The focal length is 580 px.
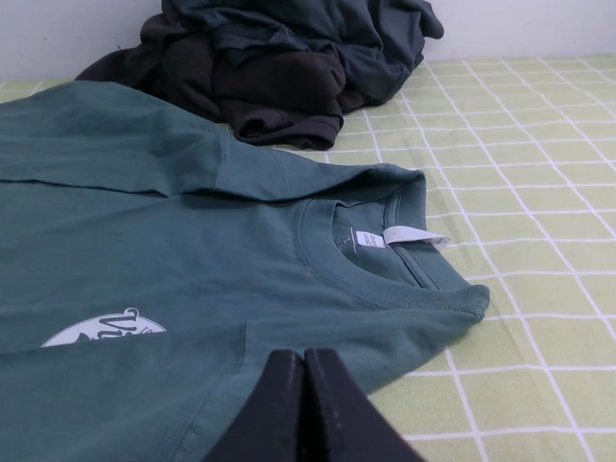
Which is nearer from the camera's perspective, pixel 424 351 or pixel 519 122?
pixel 424 351

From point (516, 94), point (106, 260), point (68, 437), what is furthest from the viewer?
point (516, 94)

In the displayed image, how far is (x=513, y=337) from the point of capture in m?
0.332

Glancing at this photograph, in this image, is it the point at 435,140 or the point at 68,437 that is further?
the point at 435,140

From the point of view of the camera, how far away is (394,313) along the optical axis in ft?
1.105

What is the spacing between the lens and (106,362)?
314mm

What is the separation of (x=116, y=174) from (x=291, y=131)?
0.533 feet

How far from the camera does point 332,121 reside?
0.551m

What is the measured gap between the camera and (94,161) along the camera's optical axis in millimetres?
490

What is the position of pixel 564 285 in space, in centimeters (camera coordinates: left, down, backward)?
(-16.0, 3.4, -37.2)

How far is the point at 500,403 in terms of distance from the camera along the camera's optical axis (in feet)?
0.963

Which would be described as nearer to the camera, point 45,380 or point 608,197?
point 45,380

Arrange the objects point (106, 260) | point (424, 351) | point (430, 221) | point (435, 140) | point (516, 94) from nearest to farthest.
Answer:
point (424, 351), point (106, 260), point (430, 221), point (435, 140), point (516, 94)

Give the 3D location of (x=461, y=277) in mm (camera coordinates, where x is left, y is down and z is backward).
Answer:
(-98, 30, -378)

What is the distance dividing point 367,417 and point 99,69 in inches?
25.22

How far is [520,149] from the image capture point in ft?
1.758

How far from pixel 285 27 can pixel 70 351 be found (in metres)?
0.376

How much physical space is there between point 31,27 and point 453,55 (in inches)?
20.46

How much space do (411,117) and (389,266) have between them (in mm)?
269

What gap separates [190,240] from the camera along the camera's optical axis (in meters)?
0.399

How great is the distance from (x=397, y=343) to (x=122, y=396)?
0.148 m

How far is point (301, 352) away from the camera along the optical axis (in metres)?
0.312

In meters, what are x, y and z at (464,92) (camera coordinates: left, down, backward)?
(-0.172, -0.153, -0.656)
